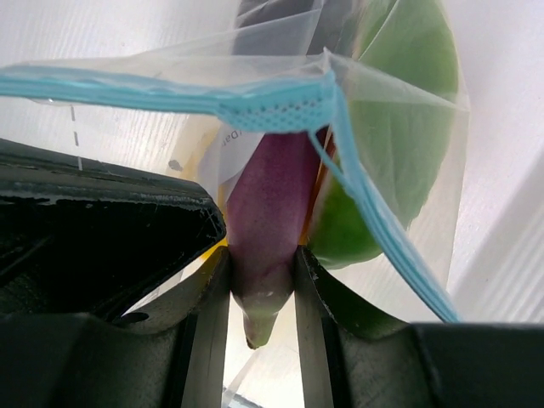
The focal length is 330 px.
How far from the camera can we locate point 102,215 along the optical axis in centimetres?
6.3

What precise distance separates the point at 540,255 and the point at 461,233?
51 millimetres

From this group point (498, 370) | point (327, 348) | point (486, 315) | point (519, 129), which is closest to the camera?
point (498, 370)

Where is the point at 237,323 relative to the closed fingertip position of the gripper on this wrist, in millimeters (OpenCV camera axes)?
(-23, 72, 113)

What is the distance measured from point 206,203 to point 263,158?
47mm

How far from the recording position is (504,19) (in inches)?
7.42

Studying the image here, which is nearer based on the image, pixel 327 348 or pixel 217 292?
pixel 327 348

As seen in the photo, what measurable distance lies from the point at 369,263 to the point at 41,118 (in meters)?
0.268

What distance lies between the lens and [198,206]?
77 millimetres

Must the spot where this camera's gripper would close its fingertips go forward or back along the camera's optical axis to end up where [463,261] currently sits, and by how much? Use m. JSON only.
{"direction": "forward", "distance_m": 0.072}

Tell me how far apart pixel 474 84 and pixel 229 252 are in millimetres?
178

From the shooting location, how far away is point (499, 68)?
194 mm

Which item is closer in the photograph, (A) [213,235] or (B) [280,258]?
(A) [213,235]

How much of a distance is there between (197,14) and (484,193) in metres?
0.218

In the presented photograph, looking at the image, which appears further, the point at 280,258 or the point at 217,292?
the point at 280,258

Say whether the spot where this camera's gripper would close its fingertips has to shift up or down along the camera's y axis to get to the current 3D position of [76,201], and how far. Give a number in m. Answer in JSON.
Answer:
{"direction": "up", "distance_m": 0.021}

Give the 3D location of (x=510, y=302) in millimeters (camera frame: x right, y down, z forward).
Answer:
(161, 64, 222)

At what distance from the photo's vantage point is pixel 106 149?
0.813 ft

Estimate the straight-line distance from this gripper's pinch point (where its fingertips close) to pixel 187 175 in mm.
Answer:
116

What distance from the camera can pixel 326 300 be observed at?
0.301 ft

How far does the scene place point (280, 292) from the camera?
0.458ft

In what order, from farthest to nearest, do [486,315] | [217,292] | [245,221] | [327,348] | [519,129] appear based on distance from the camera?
[486,315] → [519,129] → [245,221] → [217,292] → [327,348]

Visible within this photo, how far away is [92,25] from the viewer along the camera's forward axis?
0.230 m

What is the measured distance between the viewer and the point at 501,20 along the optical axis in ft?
0.620

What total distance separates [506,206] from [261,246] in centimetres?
17.2

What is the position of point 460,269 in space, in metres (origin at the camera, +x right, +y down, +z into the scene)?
(0.127, 0.042, 0.223)

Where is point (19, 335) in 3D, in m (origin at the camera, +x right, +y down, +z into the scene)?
(-0.030, 0.015, 0.039)
